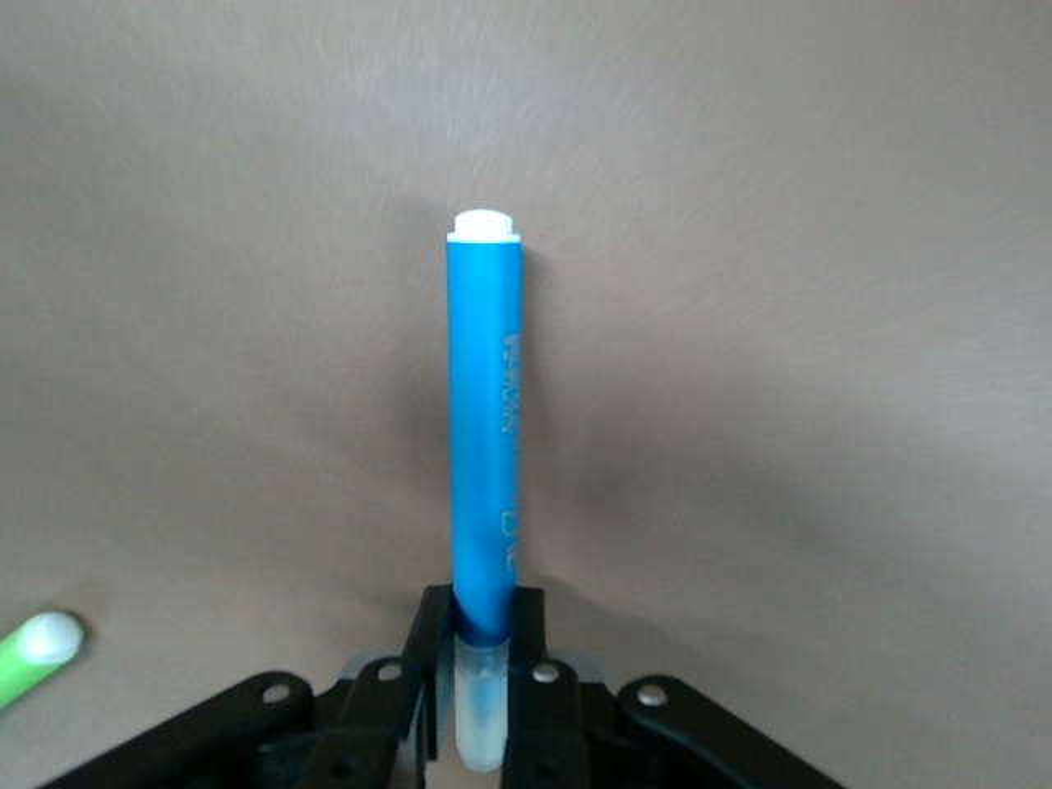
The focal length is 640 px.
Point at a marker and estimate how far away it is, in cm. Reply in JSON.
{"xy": [484, 247], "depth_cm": 12.4}
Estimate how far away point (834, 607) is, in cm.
17.0
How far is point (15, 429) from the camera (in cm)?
17.5
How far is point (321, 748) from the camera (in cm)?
9.2
